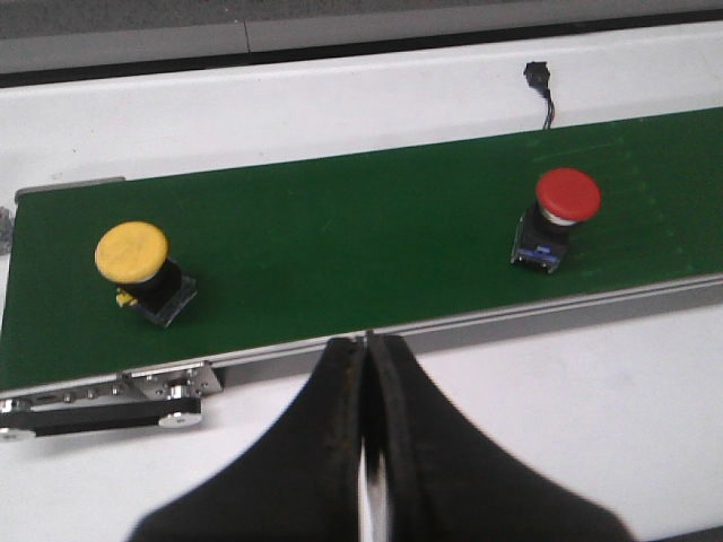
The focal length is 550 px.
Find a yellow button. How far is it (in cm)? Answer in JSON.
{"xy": [131, 253], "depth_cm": 31.3}
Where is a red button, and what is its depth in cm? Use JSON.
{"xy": [568, 192], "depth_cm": 34.3}
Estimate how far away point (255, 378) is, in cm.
41.4
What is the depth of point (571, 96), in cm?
56.2
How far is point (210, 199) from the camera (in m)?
0.407
